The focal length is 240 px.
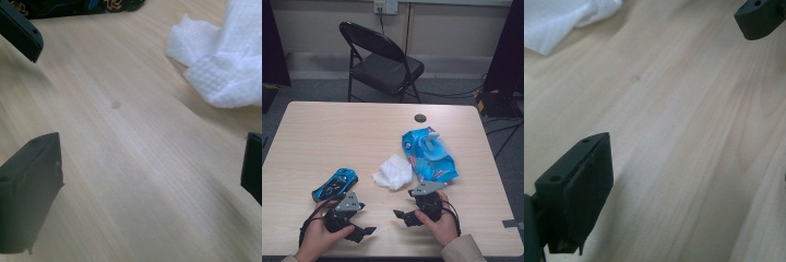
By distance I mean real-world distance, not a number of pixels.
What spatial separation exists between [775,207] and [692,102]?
0.07m

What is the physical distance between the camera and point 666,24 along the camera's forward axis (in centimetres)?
17.8

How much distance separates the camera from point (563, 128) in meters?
0.13

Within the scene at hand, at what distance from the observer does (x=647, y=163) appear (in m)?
0.12

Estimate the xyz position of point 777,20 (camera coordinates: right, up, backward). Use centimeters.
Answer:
(6.2, 5.6, -11.4)

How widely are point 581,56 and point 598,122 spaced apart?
5.3 centimetres

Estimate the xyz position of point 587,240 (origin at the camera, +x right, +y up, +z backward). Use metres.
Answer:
(-0.029, -0.047, -0.104)

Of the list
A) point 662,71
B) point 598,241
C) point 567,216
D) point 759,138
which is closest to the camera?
point 567,216

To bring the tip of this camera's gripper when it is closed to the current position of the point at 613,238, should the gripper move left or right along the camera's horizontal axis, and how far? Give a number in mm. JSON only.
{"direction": "left", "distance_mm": 38}

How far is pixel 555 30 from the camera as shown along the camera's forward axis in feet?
0.54

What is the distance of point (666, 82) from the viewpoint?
0.491ft

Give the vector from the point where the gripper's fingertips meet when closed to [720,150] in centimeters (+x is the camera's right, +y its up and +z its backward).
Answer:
(1.6, -0.3, -1.5)

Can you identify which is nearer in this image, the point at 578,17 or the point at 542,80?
the point at 542,80

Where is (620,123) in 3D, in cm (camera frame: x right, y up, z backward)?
(-1.9, 0.4, -13.4)

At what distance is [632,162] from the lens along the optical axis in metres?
0.12

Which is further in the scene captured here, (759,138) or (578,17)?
(578,17)

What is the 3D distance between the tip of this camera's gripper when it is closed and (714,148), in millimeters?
20

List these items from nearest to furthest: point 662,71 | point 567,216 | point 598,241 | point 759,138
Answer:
1. point 567,216
2. point 598,241
3. point 759,138
4. point 662,71

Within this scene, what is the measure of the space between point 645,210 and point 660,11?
0.15 metres

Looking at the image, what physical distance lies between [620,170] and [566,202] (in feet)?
0.19

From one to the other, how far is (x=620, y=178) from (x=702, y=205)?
0.04 m

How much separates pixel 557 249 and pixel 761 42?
0.18m

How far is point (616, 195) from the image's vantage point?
114mm

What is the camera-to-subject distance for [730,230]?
0.11m

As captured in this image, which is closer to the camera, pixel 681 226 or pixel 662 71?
pixel 681 226

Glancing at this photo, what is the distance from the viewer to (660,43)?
167 millimetres

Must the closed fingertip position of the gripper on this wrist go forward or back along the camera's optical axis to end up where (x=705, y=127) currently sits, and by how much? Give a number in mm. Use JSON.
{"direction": "forward", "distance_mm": 22}
